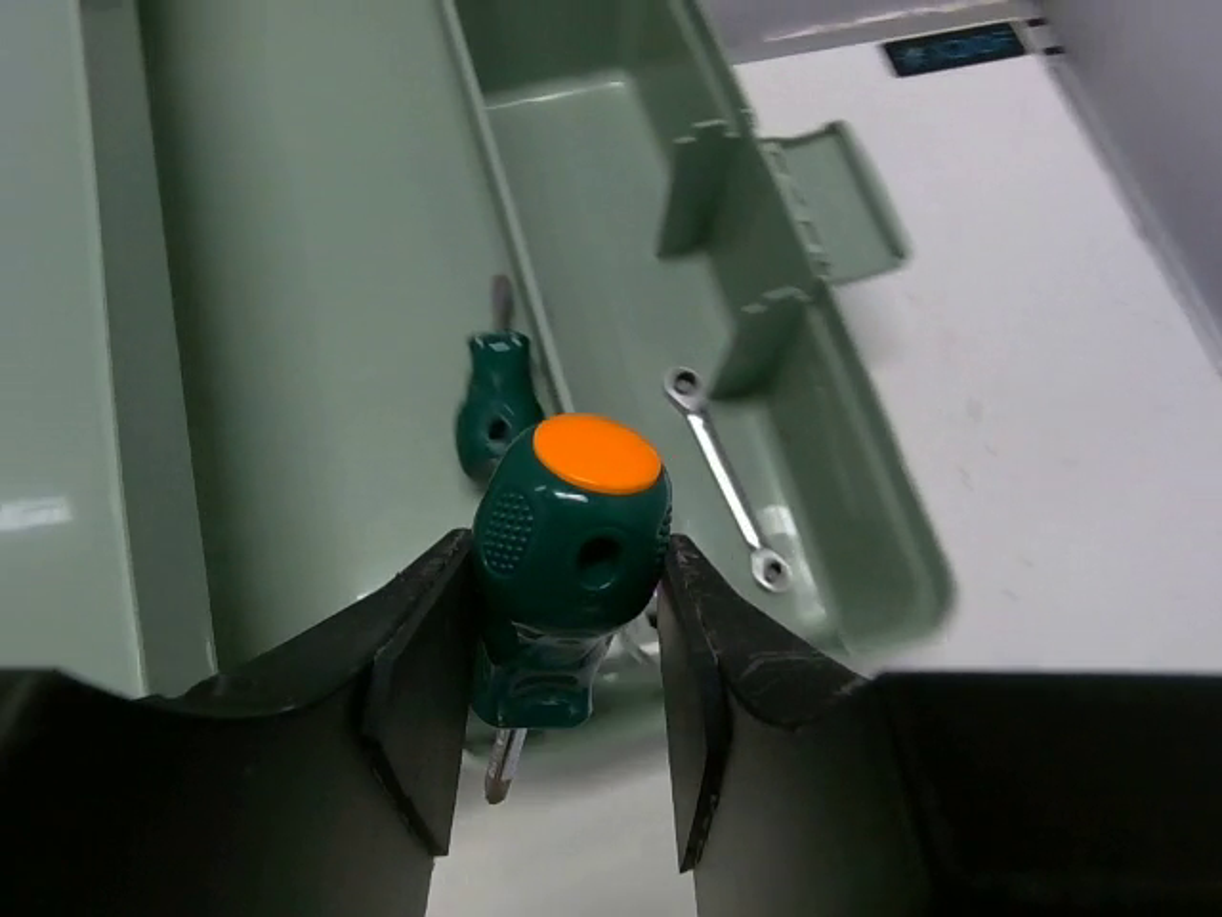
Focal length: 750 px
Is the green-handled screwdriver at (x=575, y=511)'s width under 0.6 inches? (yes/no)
no
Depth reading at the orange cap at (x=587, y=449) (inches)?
5 inches
